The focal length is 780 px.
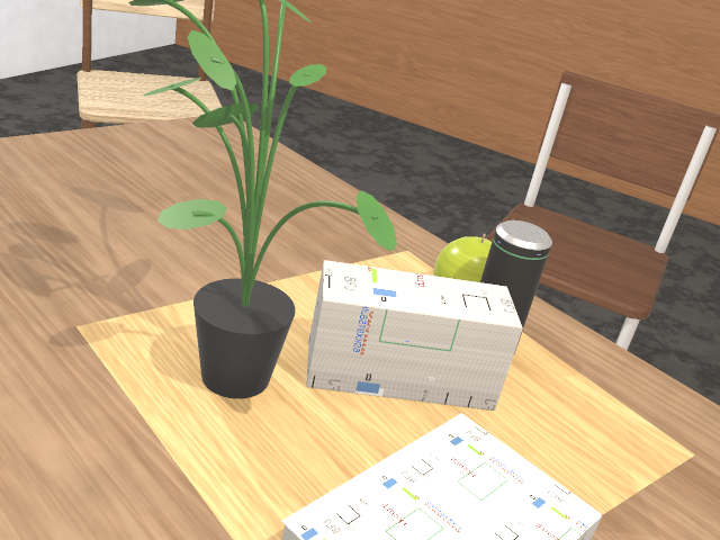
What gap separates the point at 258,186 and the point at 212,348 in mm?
136

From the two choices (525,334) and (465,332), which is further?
(525,334)

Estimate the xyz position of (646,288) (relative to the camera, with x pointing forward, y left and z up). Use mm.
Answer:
(1932, -707, -46)

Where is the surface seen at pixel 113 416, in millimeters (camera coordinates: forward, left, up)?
(608, 192, -114)

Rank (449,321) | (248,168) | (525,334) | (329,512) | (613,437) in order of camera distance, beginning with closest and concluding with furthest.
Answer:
(329,512) < (248,168) < (449,321) < (613,437) < (525,334)

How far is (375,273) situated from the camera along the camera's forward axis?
27.19 inches

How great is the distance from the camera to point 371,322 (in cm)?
65.0

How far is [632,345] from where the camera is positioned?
2595mm

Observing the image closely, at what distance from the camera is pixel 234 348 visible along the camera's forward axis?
24.20 inches

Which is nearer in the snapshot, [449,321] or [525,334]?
[449,321]

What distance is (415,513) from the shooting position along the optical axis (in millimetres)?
543

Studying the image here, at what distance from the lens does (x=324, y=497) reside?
0.540m

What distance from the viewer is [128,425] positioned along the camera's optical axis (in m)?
0.602

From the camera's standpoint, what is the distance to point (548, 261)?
6.446 feet

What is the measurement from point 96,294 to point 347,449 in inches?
11.70

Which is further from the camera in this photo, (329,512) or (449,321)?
(449,321)

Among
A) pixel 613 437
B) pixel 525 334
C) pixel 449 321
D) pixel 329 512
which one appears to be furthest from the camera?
pixel 525 334

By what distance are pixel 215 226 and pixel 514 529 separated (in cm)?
51.2

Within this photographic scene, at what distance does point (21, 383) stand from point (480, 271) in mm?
438

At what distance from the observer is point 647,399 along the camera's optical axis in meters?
0.761

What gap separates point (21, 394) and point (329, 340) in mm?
245

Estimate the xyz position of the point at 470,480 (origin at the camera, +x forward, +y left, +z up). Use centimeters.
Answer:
(58.1, -8.2, -15.7)

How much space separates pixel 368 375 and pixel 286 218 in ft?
0.573
